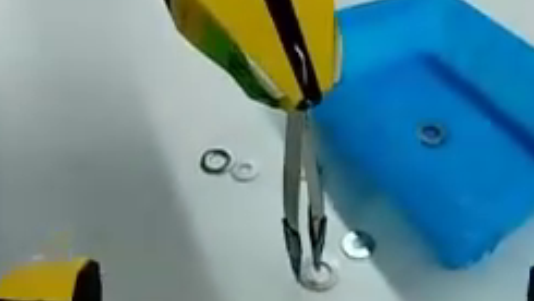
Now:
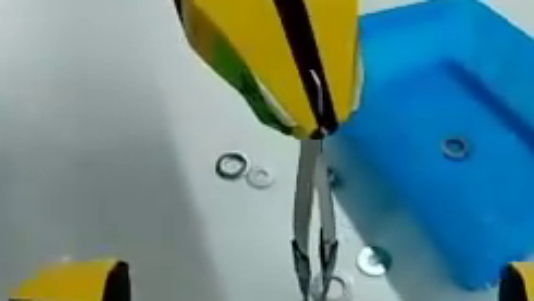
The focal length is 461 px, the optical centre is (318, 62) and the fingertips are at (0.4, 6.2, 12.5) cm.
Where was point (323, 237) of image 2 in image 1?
[312, 214]
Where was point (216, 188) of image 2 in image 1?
[201, 183]
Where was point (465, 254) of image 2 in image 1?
[445, 234]
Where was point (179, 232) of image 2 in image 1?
[166, 225]
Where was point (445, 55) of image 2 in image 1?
[419, 47]
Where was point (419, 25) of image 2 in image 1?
[393, 18]
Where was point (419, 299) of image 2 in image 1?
[404, 280]
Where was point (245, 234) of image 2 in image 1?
[231, 225]
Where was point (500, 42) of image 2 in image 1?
[473, 33]
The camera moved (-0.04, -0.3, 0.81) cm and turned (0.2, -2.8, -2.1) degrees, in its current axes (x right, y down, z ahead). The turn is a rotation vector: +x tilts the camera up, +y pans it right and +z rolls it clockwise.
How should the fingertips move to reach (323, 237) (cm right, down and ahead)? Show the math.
Same point in image 1: (312, 214)
Lens distortion: too large to triangulate
Estimated depth ≈ 14.8 cm
Right of the camera ≈ 0.2 cm
Down from the camera ≈ 5.9 cm
Offset = (right, down, depth) − fingertips = (0.2, 5.9, 14.8) − (0.4, 6.2, 12.5) = (-0.2, -0.3, 2.3) cm
Between the fingers? no
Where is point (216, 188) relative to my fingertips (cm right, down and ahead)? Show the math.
Same point in image 1: (201, 183)
Lens distortion: small
Corrected for the turn = (201, 183) rotated by (-0.2, 2.8, 2.1) degrees = (220, 179)
Shift in y = 179 − 188 = -9 px, too small to triangulate
Estimated depth ≈ 23.5 cm
Right of the camera ≈ -5.4 cm
Down from the camera ≈ 6.7 cm
Offset = (right, down, depth) − fingertips = (-5.4, 6.7, 23.5) − (0.4, 6.2, 12.5) = (-5.8, 0.5, 11.0) cm
Between the fingers? no
